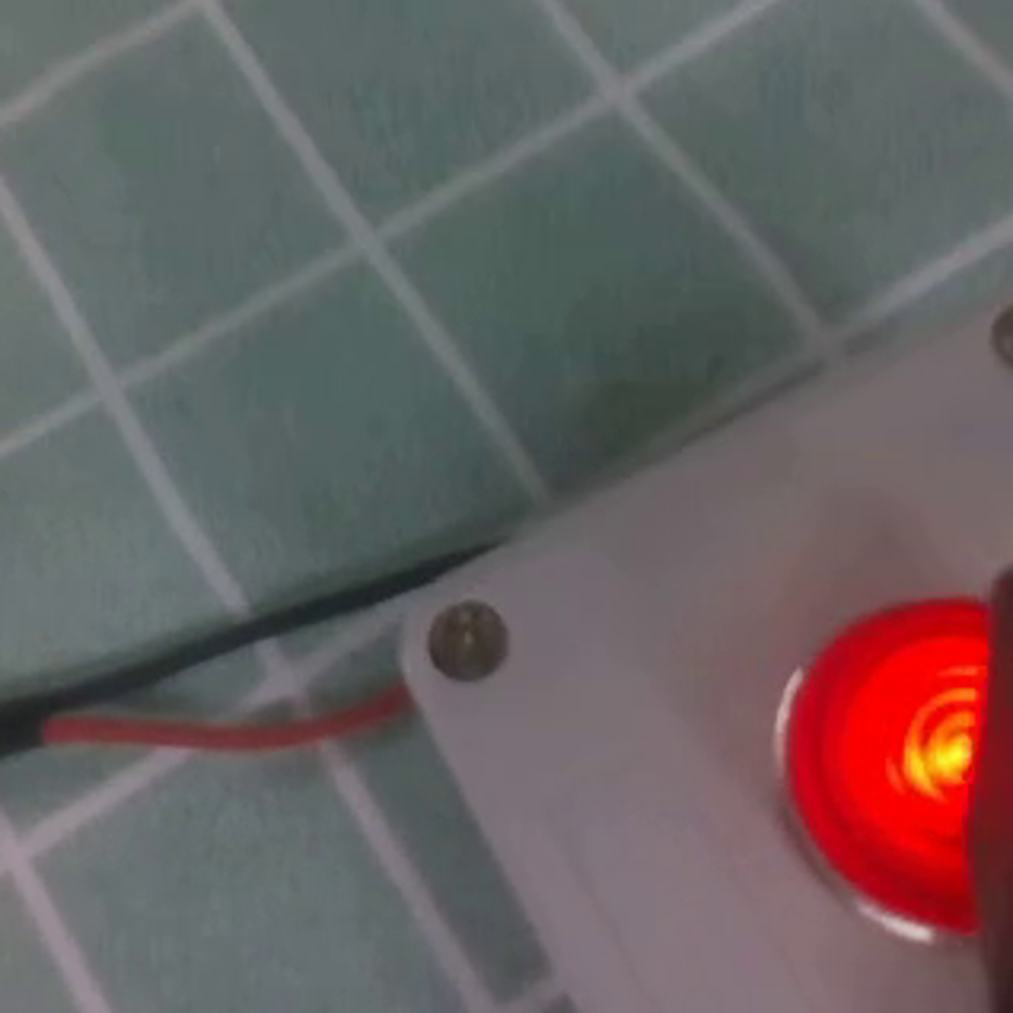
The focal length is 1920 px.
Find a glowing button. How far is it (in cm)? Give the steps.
Pixel: (903, 756)
Opposite edges: (882, 613), (882, 919)
Size in pixels = 919 - 613 = 306 px
Physical size: about 2.5 cm
Depth = focal length * physical size / size in pixels = 1920 * 2.5 / 306 = 15.7 cm
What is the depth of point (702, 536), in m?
0.179
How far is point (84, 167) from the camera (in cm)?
27.6
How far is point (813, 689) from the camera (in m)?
0.167
